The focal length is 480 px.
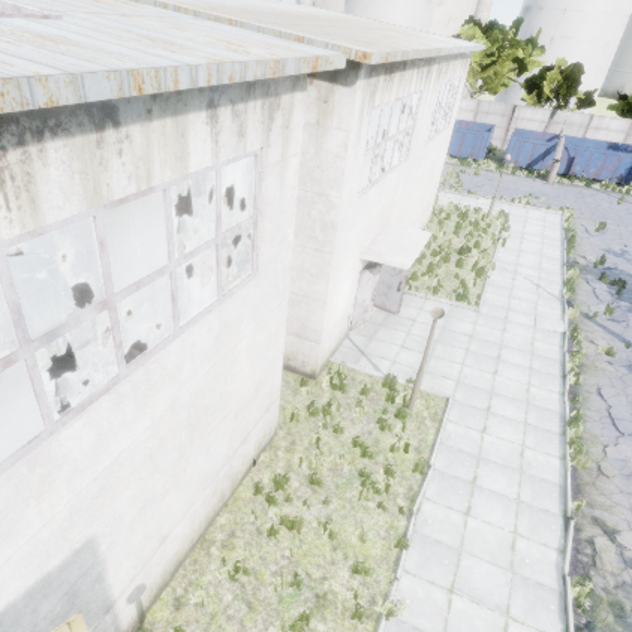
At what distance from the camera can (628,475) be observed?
12.1 meters

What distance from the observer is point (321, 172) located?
1141 centimetres

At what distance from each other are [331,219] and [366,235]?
3246 mm

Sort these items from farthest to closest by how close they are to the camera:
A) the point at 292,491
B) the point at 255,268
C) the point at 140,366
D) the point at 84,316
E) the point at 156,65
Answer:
1. the point at 292,491
2. the point at 255,268
3. the point at 140,366
4. the point at 84,316
5. the point at 156,65

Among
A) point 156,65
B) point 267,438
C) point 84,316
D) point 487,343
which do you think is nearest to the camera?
point 156,65

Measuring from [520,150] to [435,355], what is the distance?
101ft

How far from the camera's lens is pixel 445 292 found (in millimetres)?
20159

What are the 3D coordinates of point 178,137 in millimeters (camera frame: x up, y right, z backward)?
(1919, -1520, -5421)

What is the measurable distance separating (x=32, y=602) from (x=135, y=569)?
2172mm

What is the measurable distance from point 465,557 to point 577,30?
7529 centimetres

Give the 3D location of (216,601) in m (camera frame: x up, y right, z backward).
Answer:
(-5.08, -1.77, -7.86)

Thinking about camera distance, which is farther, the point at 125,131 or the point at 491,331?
the point at 491,331

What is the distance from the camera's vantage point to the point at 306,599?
27.0 feet

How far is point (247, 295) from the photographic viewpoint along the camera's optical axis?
8137 millimetres

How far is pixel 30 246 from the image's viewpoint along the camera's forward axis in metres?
12.1

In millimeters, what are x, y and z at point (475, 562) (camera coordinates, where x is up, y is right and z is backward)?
(-4993, 3195, -9365)

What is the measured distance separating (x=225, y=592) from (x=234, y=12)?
12395mm

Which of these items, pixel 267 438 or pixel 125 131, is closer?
pixel 125 131

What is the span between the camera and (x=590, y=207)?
3347 centimetres

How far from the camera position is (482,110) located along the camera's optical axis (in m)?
46.8

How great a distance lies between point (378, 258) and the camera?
1458 cm

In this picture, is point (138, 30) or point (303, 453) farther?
point (303, 453)

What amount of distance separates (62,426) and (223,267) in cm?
573
